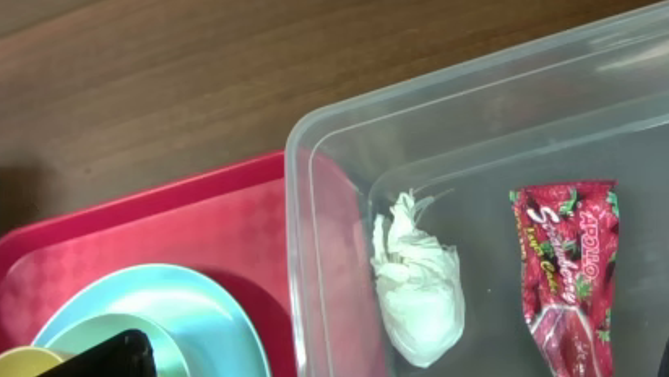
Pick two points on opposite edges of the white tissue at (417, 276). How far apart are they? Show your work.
True span ~ 9.0 cm
Opposite edges: (403, 193), (433, 361)
Span in the image = sqrt((433 - 403)**2 + (361 - 193)**2) = 171 px
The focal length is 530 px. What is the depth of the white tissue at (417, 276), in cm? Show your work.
Distance = focal length * true span / span in the image = 530 * 9.0 / 171 = 27.9 cm
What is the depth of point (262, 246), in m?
0.336
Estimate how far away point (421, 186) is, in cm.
32.2
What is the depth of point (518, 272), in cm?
29.3
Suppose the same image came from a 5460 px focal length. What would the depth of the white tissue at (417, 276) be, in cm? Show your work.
Distance = focal length * true span / span in the image = 5460 * 9.0 / 171 = 287.4 cm
